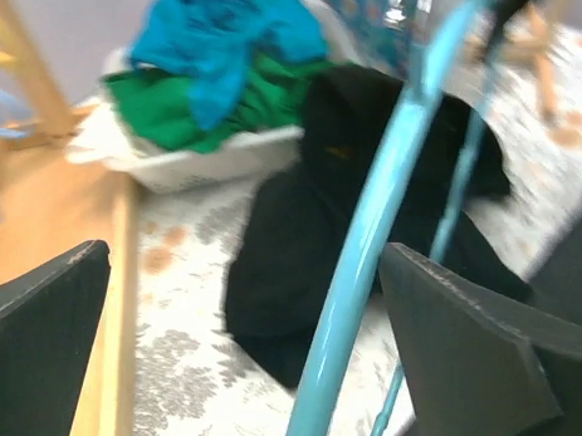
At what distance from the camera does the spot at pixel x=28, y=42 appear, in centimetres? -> About 61.0 centimetres.
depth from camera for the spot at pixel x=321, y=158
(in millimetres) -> It's roughly 524 millimetres from the lens.
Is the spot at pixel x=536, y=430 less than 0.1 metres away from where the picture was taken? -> Yes
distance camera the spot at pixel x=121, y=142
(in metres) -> 0.598 metres, roughly.
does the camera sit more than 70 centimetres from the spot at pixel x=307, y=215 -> No
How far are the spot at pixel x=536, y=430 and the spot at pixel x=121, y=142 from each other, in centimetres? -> The distance is about 59.3 centimetres.
